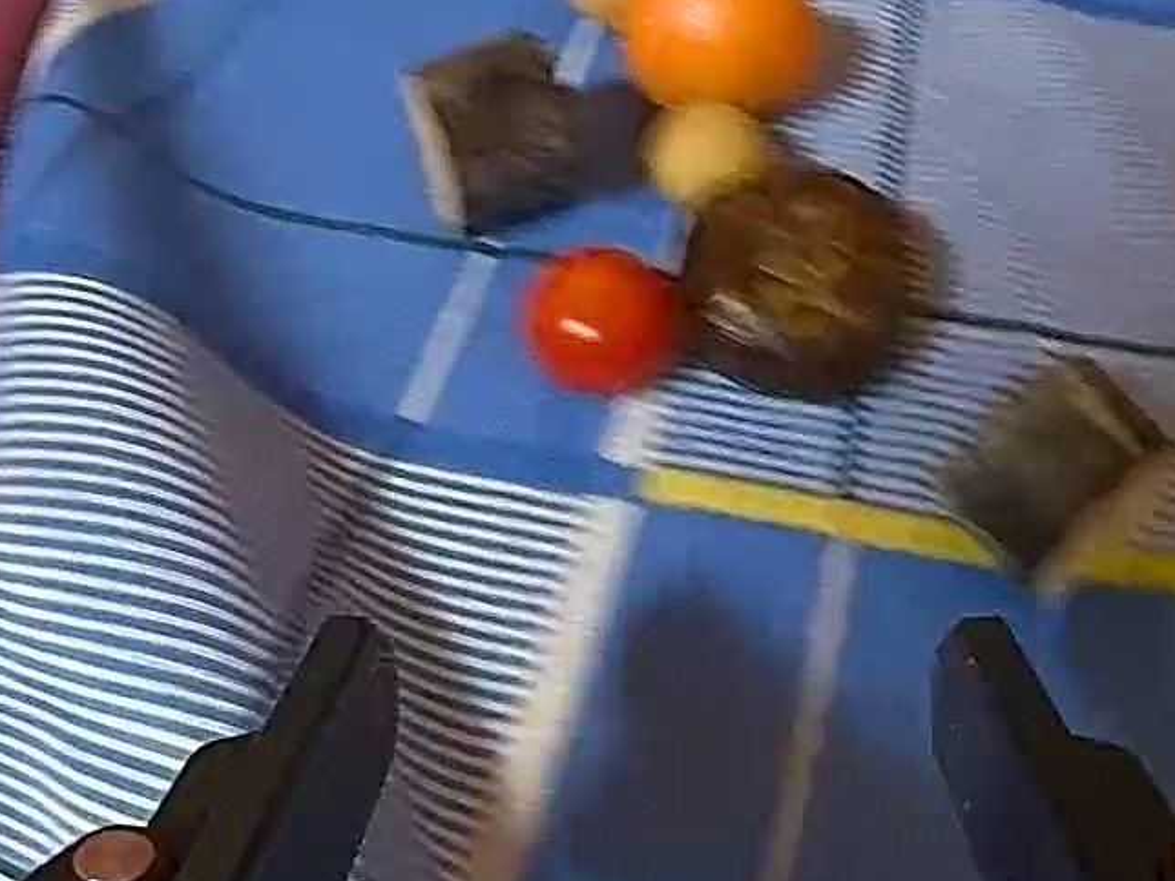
Query: If a robot misplaced the red tomato at (599,309) onto the dark brown round fruit at (792,259)'s location, which direction in the image fixes it, left or right?
Result: left
Query: Which direction, right or left, would you tug the dark brown round fruit at (792,259) to get it nearer the middle of the image?
Result: left
